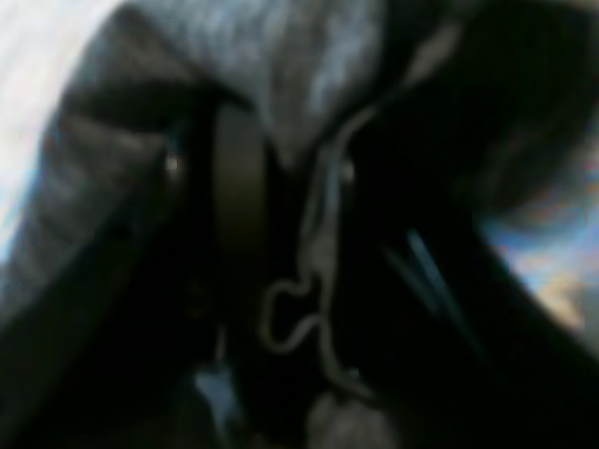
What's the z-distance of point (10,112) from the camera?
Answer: From the viewpoint of this photo, point (10,112) is 392 mm away.
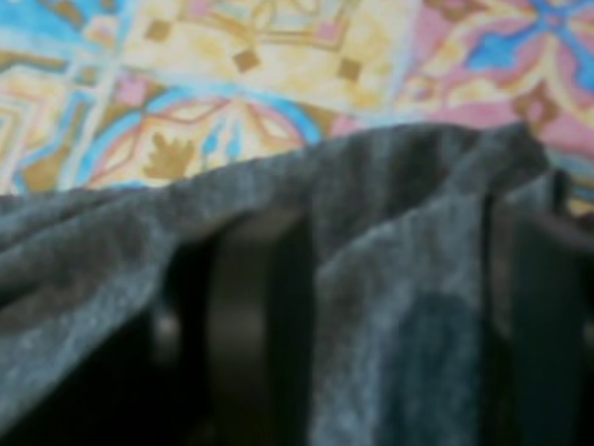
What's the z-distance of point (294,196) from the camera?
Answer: From the viewpoint of this photo, point (294,196) is 203 mm away.
